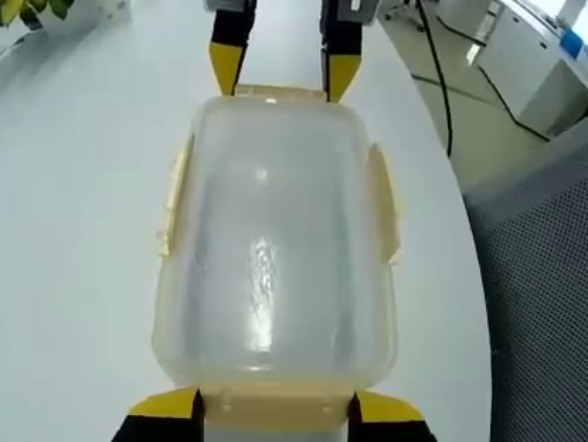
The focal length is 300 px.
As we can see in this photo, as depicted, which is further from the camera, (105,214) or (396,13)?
(396,13)

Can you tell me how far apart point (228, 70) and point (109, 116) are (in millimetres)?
182

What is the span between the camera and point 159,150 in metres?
0.247

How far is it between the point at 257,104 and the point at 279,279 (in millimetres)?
116

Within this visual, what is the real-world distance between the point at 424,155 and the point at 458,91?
219.2 cm

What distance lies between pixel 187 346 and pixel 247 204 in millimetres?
98

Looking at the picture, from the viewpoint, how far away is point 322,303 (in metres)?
0.170

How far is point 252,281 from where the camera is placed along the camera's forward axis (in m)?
0.172

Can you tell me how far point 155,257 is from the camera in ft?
0.658

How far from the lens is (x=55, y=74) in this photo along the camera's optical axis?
1.009 feet

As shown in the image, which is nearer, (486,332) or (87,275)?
(87,275)

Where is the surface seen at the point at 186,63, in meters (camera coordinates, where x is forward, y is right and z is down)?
(0.318, -0.128, -0.198)

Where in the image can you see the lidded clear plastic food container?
[272,250]

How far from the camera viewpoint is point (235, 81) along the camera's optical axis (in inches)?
6.99

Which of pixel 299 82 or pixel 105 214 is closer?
pixel 105 214

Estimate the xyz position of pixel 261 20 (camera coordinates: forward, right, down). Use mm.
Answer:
(393, -45, -316)

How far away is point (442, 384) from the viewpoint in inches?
7.15

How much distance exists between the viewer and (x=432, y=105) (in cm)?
172.0
